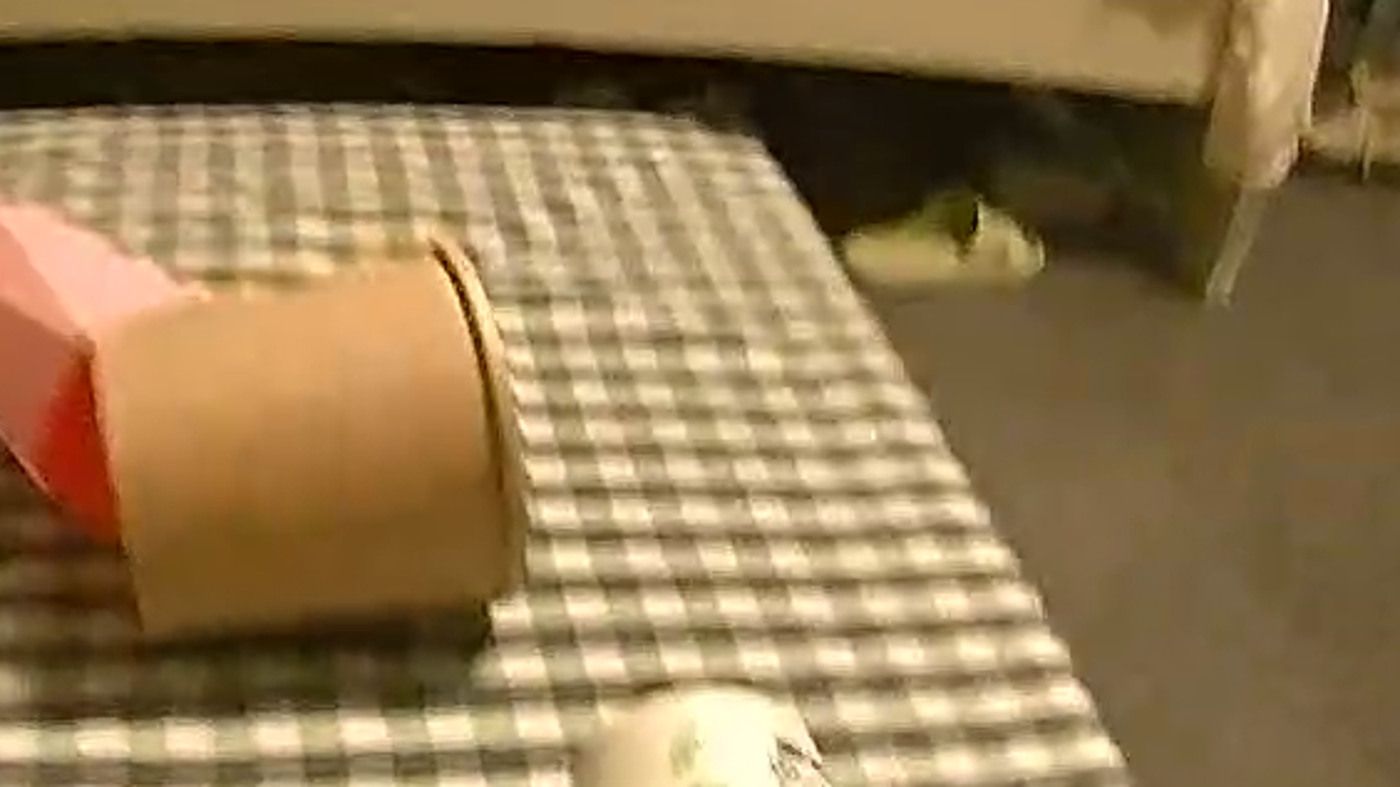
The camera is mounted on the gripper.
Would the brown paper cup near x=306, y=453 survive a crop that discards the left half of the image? No
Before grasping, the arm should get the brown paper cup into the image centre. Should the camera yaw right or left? Left
